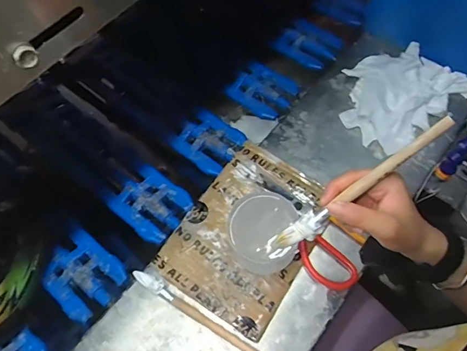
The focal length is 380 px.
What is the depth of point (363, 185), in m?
0.337
